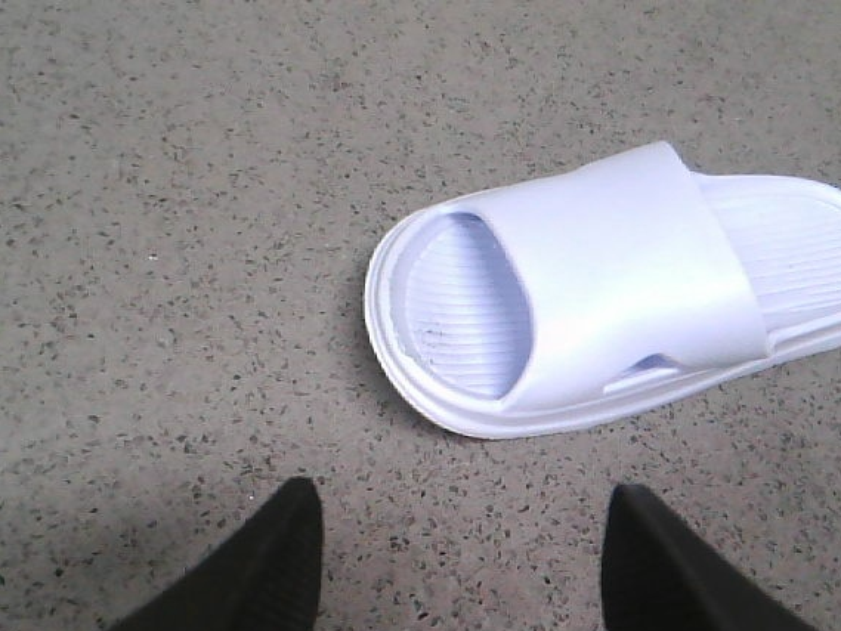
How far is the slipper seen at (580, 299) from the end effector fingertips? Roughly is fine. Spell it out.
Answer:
five inches
